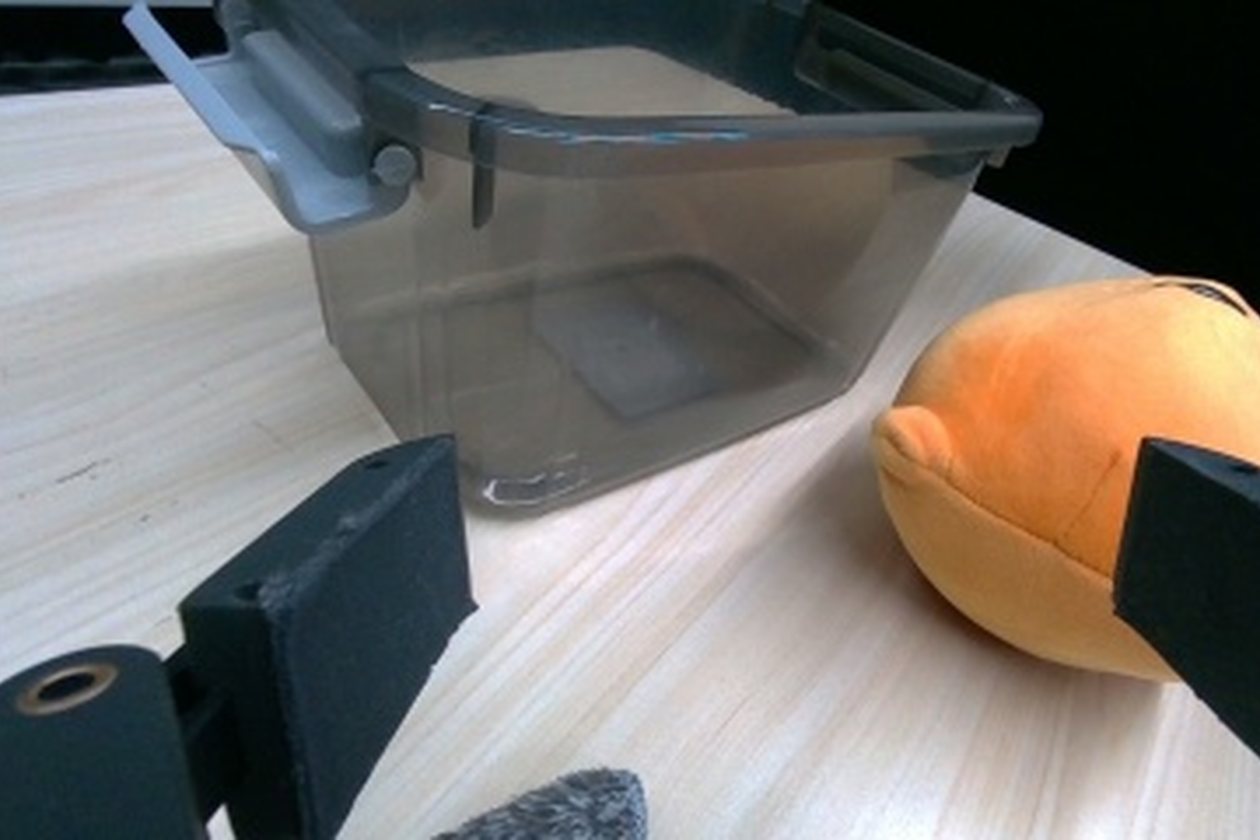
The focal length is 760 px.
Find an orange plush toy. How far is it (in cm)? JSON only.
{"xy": [1107, 362], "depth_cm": 19.8}
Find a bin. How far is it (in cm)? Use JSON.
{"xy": [733, 152], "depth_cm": 17.3}
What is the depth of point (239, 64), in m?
0.177
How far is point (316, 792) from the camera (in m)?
0.061
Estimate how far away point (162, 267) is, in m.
0.287
